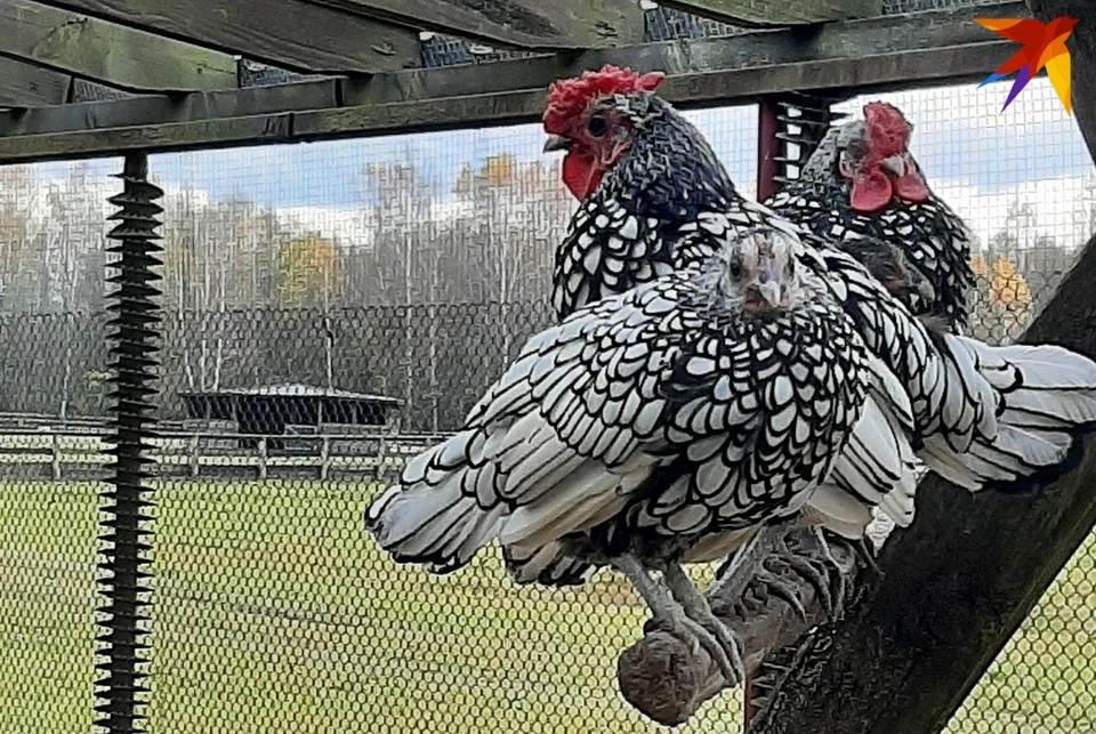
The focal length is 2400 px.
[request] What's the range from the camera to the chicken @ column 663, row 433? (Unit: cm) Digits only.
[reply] 108.2
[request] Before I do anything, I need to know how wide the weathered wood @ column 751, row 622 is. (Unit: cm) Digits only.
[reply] 5.6
